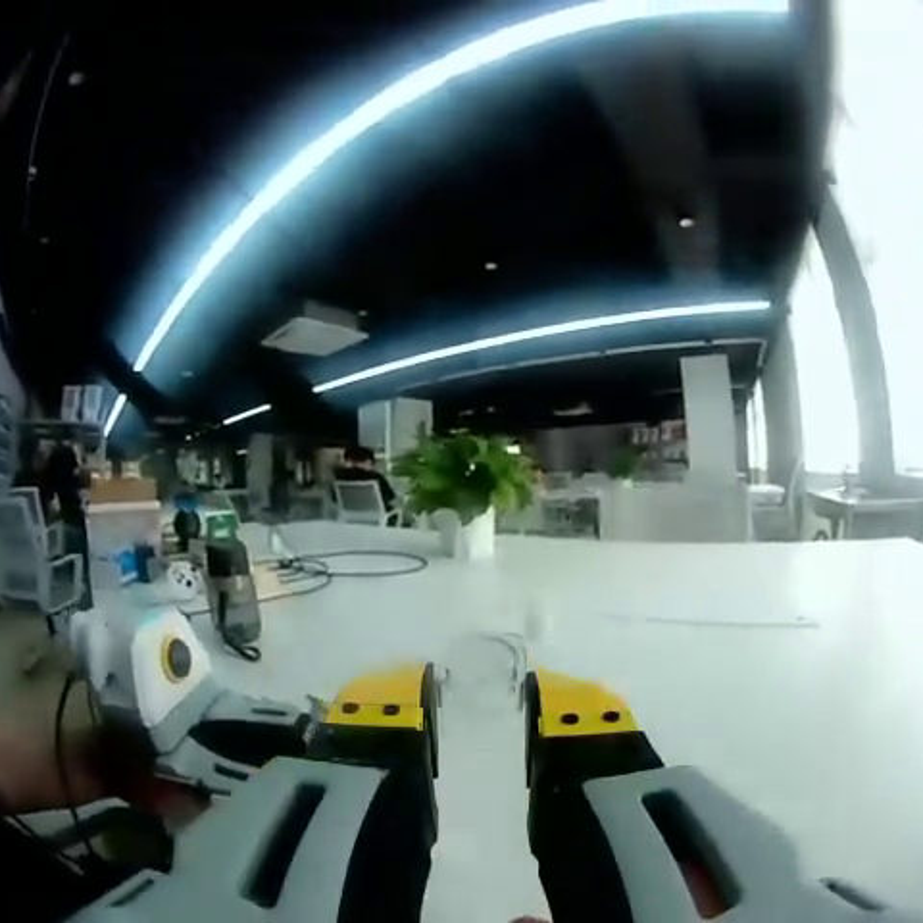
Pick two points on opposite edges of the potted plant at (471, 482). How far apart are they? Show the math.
Real span ≈ 25.0 cm
Edge pixels: (431, 518), (507, 450)
Span in pixels = sqrt((507 - 431)^2 + (518 - 450)^2) = 102 px
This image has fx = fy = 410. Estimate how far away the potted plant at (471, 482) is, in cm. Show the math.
Distance = focal length * real span / span in pixels = 410 * 25.0 / 102 = 100.5 cm
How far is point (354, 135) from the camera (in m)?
1.433
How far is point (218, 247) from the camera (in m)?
2.091
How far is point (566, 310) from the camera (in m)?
3.755
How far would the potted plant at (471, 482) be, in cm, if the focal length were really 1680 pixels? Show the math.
Distance = focal length * real span / span in pixels = 1680 * 25.0 / 102 = 411.8 cm
